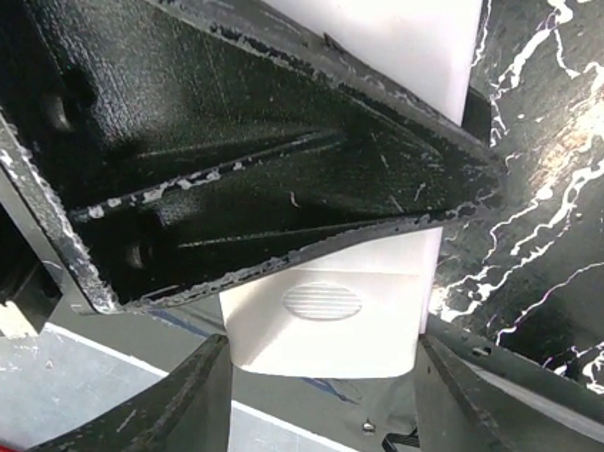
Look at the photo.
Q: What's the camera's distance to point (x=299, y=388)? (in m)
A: 0.396 meters.
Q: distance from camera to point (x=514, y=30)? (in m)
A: 0.228 meters.
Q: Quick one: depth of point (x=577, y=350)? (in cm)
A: 32.4 centimeters.
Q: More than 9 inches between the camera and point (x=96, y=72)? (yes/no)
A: No.
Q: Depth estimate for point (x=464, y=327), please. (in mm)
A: 331 millimeters.
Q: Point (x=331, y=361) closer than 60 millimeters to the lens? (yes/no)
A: No.
